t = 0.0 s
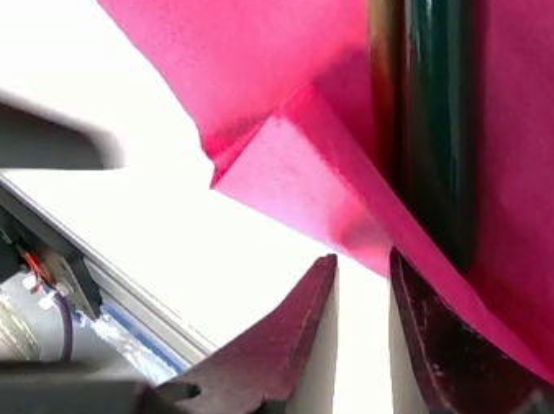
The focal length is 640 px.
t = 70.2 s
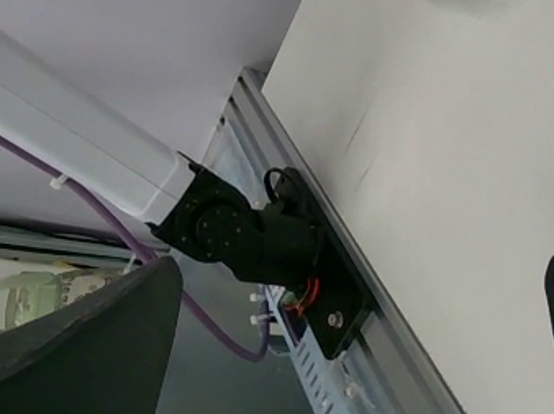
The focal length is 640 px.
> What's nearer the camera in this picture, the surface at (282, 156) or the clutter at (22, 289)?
The surface at (282, 156).
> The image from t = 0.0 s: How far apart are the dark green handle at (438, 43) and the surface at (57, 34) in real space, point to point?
About 7.0 in.
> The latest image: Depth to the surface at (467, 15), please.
About 17.8 in.
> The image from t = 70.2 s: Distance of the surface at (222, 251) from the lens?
About 19.7 in.
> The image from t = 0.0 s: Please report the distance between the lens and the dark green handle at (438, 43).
About 4.0 in.
